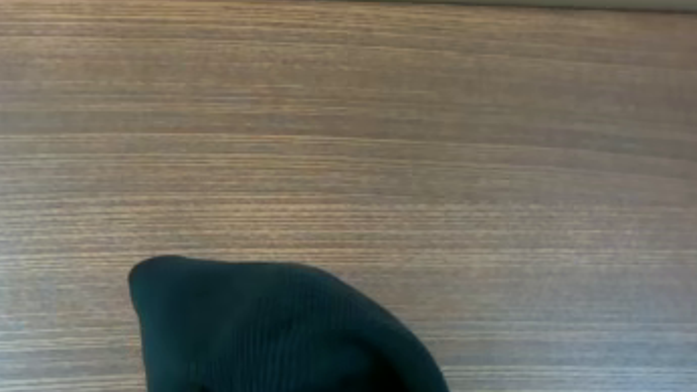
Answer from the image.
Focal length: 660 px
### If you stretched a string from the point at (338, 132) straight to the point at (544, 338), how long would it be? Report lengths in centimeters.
roughly 16.5 cm

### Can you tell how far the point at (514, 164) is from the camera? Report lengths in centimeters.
roughly 42.1 cm

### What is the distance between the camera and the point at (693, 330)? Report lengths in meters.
roughly 0.410 m

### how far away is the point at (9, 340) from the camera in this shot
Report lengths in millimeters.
roughly 320 mm

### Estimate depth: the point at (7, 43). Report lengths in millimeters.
roughly 372 mm

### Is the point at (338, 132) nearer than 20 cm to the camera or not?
no

